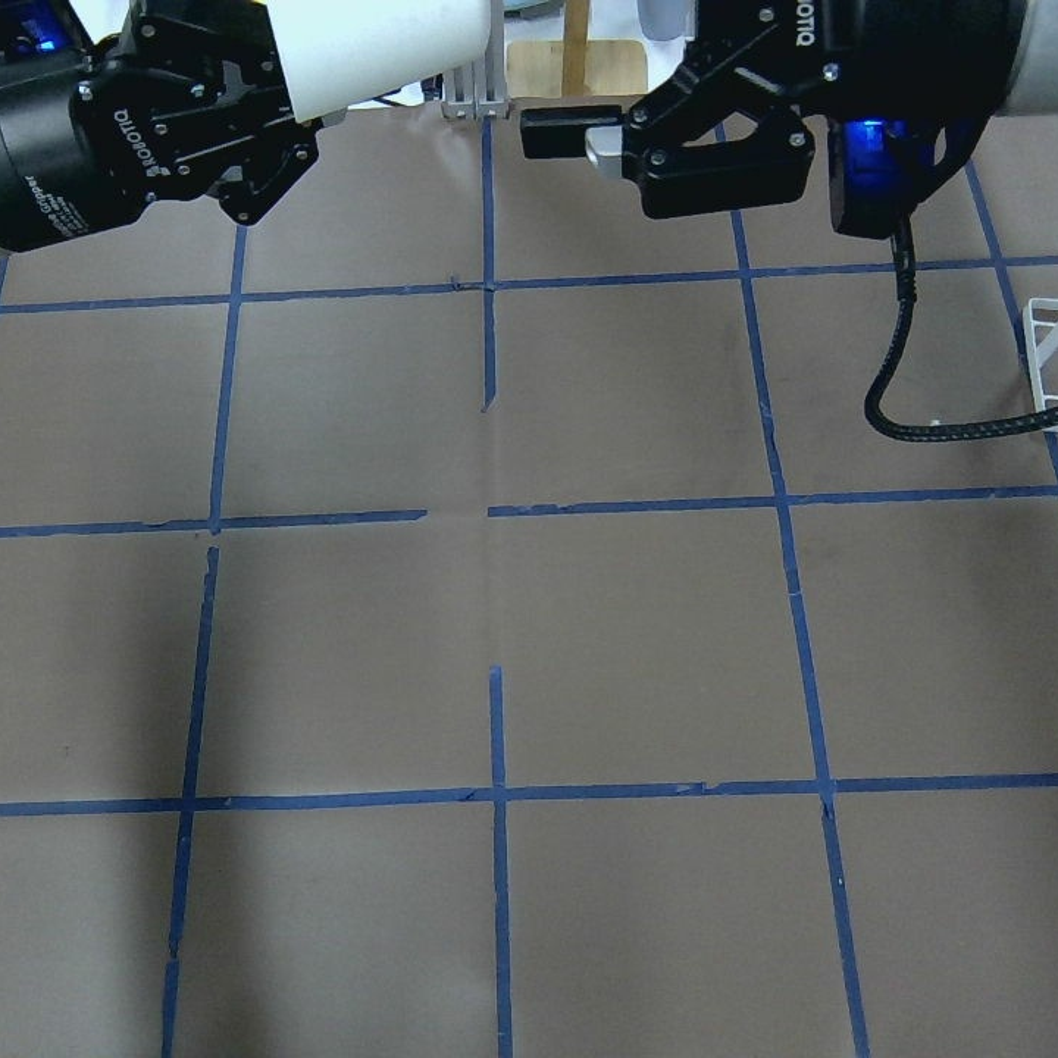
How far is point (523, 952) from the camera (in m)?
0.738
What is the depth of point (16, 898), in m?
0.771
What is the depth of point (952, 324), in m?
0.940
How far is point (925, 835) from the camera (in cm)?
75.4
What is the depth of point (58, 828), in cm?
79.5
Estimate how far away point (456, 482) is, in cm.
90.0
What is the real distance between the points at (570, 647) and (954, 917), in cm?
33.6
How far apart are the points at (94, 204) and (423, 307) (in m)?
0.563
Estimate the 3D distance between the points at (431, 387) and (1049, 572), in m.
0.544
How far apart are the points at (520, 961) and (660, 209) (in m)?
0.558
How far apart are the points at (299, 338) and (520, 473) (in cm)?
25.4
